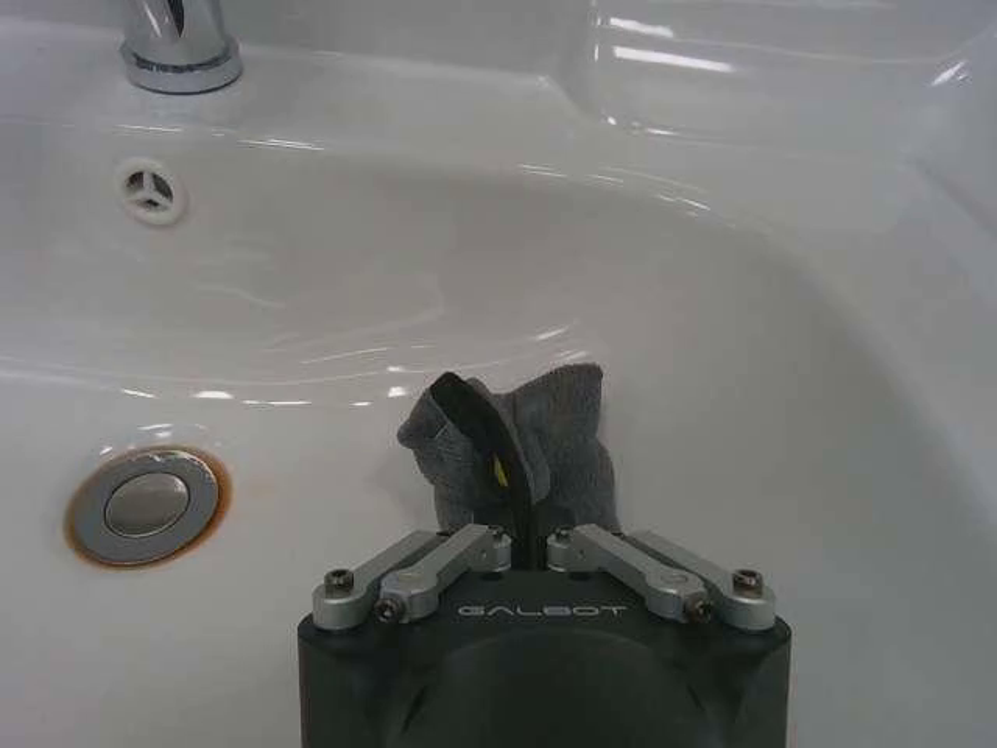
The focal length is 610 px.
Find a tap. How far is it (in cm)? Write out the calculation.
Location: (178, 50)
Endpoints: (122, 46), (237, 46)
Apparent size = 237 − 122 = 115 px
Actual size ≈ 4.9 cm
Depth = focal length × actual size ÷ apparent size = 610 × 4.9 ÷ 115 = 26.0 cm
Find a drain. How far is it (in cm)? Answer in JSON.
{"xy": [150, 502], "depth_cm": 27.1}
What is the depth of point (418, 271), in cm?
28.1
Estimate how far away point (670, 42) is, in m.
0.298
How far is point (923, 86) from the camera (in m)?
0.297
